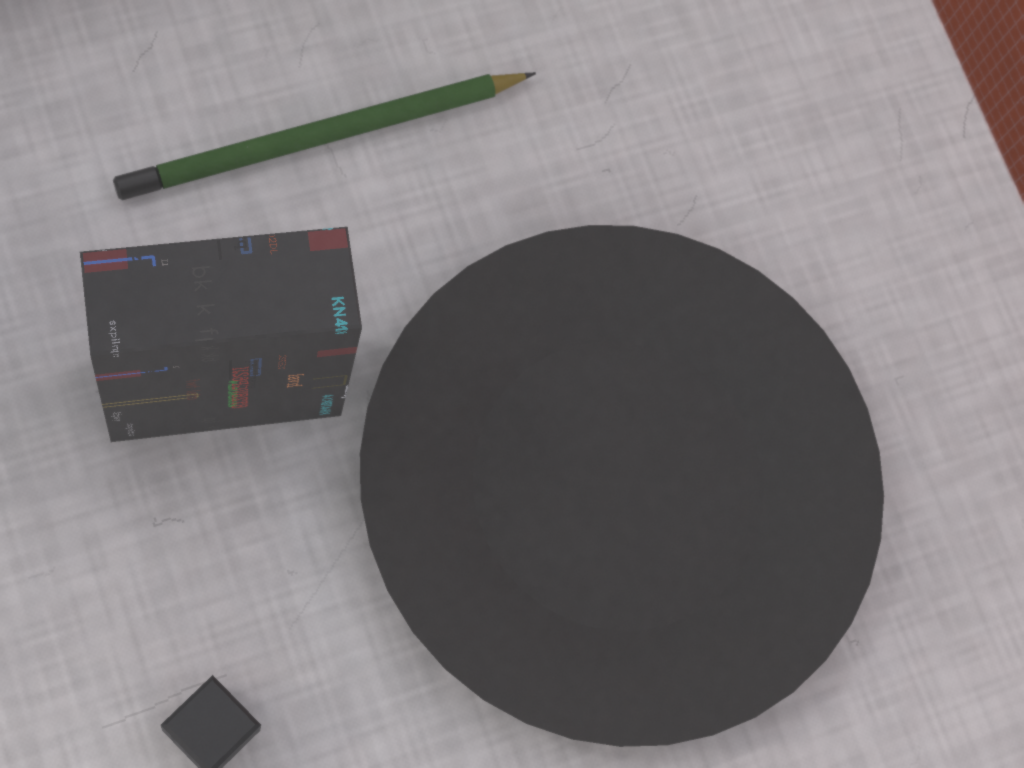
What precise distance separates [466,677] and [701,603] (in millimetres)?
82

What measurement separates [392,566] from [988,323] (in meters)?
0.23

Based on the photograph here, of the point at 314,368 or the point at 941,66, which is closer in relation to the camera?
the point at 314,368

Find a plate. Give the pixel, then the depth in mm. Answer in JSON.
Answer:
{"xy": [621, 485], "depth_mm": 580}

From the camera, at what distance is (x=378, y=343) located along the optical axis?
58.5 cm

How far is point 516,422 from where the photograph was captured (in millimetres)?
580

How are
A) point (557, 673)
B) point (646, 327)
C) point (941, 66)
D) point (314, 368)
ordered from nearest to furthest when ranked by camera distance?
point (314, 368)
point (557, 673)
point (646, 327)
point (941, 66)

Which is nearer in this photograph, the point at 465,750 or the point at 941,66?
the point at 465,750

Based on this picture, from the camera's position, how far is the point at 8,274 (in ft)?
1.88

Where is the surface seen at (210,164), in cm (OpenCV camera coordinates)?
(-9.8, -7.2, 58.5)

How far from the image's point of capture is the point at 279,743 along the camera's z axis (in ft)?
1.79

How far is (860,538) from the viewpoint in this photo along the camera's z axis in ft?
1.89

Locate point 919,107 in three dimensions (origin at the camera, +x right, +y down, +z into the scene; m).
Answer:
(0.146, -0.099, 0.641)

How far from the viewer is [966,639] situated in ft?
1.93

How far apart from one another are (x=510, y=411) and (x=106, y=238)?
142 mm

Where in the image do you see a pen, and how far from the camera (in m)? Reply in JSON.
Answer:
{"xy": [312, 134], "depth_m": 0.593}

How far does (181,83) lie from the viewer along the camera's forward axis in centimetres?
60.0

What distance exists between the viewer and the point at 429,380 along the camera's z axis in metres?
0.57
